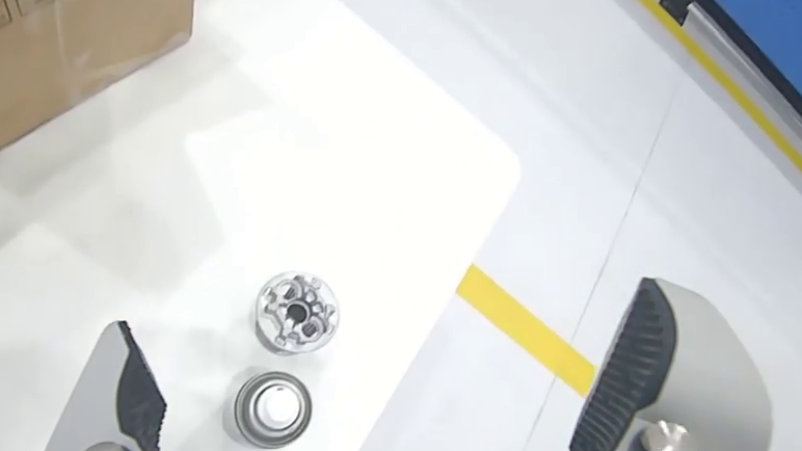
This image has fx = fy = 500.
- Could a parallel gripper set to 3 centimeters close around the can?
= No
